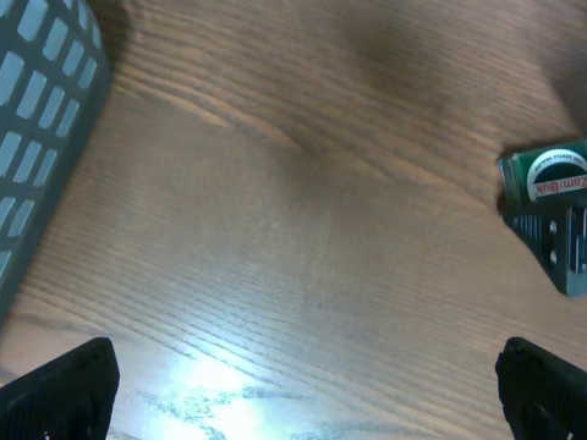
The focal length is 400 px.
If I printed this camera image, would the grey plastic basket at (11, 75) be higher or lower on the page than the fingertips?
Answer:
higher
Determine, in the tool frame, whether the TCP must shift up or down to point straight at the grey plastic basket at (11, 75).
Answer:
up
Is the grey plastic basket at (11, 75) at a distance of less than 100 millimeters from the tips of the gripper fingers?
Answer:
no
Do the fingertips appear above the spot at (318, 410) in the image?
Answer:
yes
